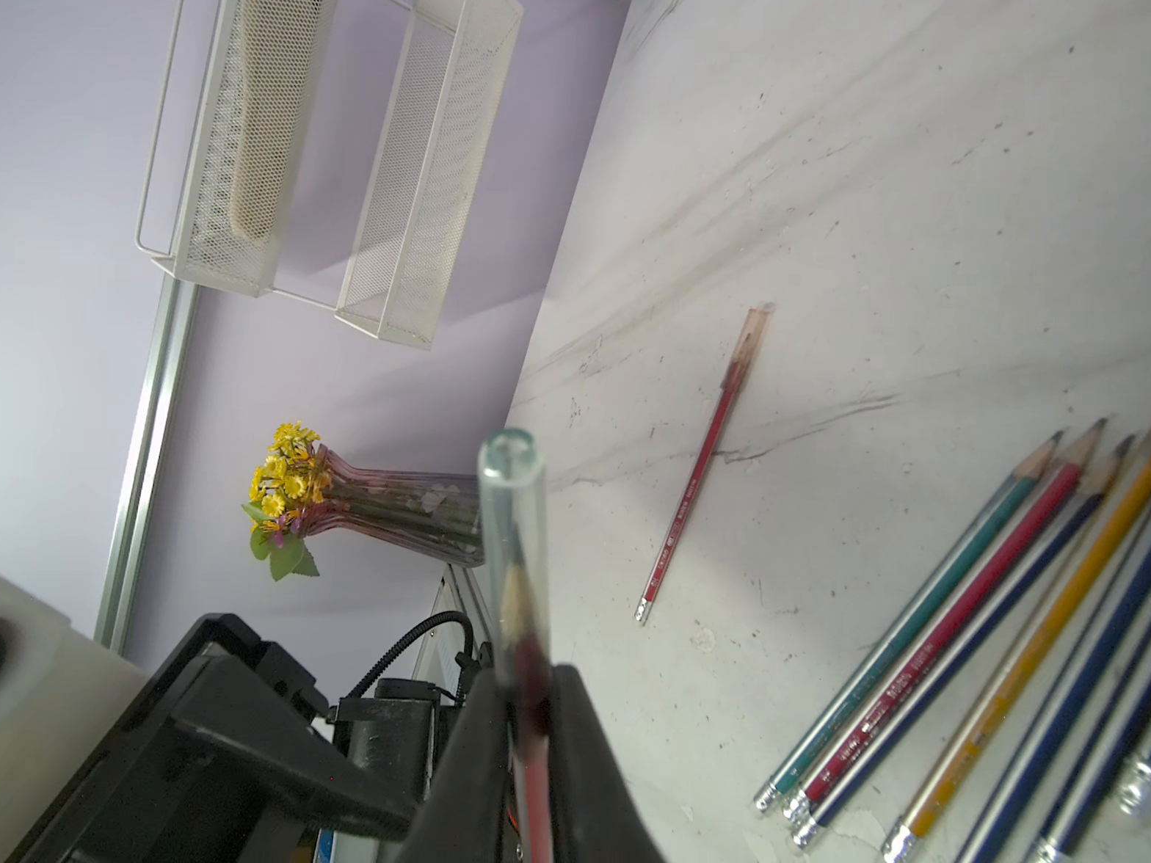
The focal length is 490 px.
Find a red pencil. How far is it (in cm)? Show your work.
Location: (757, 317)
Endpoints: (635, 619), (762, 308)
Apparent size = √((762 - 635)² + (619 - 308)²) = 336 px
True size ≈ 20.0 cm
Depth = focal length · true size / apparent size = 490 · 20.0 / 336 = 29.2 cm
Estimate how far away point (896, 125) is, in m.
0.24
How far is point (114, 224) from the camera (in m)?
0.51
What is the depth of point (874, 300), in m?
0.23
